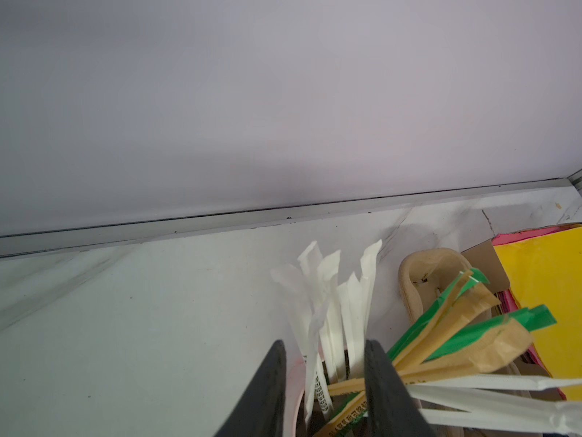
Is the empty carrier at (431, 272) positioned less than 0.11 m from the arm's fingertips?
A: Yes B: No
B
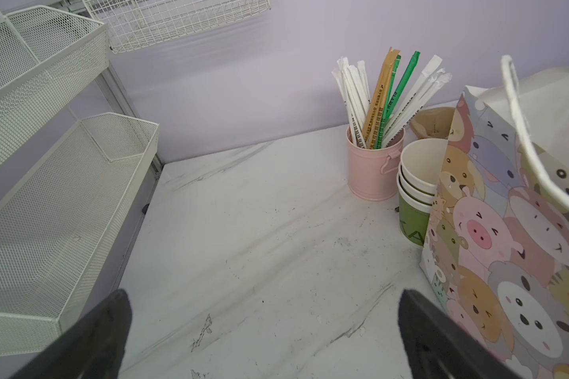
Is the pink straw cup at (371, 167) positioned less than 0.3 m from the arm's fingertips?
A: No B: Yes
A
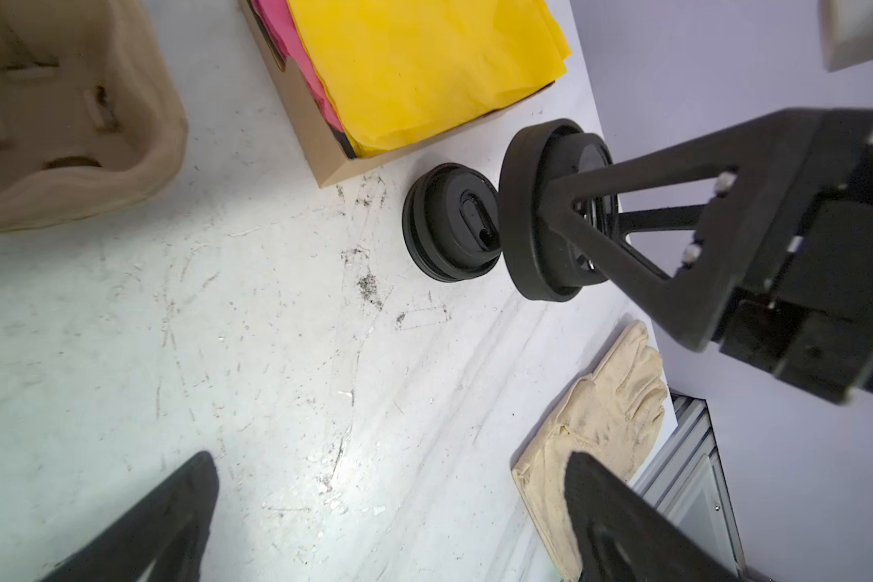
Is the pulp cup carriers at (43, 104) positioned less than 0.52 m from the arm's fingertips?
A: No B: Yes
B
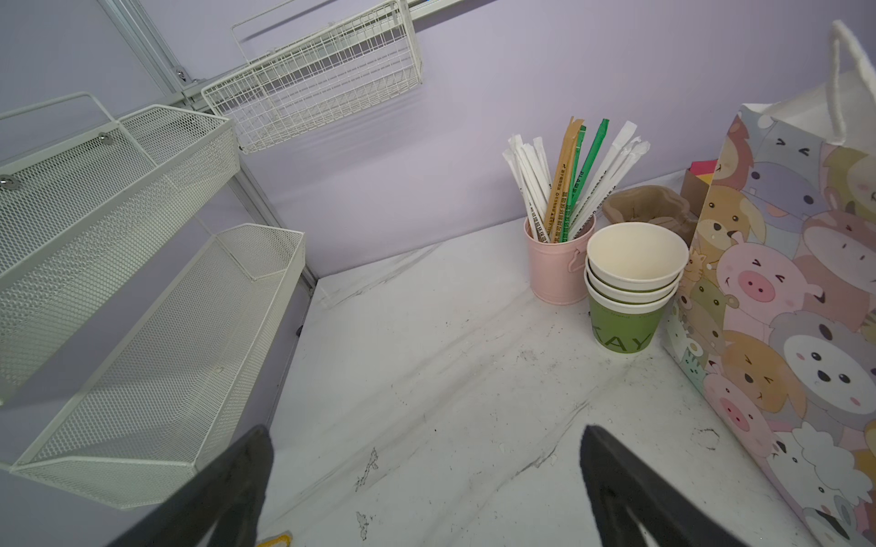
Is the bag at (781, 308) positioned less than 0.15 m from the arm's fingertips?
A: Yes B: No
B
